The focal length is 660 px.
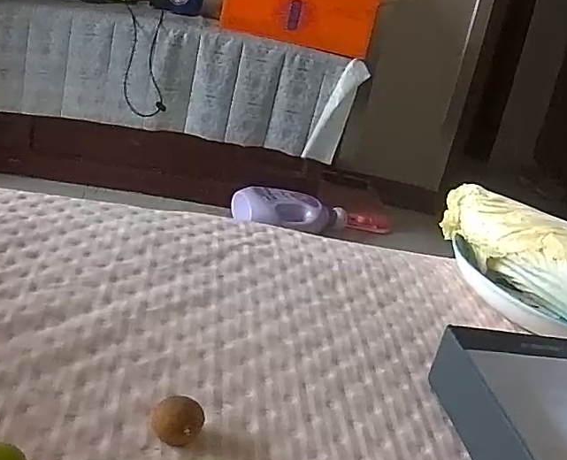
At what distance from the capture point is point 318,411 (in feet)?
1.179

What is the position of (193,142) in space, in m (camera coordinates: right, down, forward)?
(-0.243, -0.242, 1.792)

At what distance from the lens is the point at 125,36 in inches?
65.41

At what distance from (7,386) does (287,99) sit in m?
1.529

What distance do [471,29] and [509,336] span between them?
194.4cm

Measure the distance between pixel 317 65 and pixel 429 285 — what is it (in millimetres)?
1276

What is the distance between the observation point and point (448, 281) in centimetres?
58.0

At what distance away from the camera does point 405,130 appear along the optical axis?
224.8 centimetres

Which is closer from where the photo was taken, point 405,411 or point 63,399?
point 63,399

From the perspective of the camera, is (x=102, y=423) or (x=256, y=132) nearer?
(x=102, y=423)

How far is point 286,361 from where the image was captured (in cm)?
40.2

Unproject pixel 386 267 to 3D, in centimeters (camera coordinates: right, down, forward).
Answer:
(8.8, 3.1, 56.2)

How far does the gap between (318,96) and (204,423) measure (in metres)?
1.525

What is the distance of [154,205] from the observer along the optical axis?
1785 mm

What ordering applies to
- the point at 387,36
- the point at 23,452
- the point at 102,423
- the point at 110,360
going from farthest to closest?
the point at 387,36 → the point at 110,360 → the point at 102,423 → the point at 23,452

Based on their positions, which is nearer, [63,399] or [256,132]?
[63,399]

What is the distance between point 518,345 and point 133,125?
58.63 inches

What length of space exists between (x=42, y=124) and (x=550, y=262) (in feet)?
4.971

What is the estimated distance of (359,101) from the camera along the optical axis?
2.176m

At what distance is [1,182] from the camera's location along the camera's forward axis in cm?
171.7

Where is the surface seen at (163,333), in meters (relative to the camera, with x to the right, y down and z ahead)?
(-0.074, 0.063, 0.397)

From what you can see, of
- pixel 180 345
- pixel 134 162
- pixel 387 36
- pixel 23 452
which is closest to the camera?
pixel 23 452

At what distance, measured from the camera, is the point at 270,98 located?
5.801ft
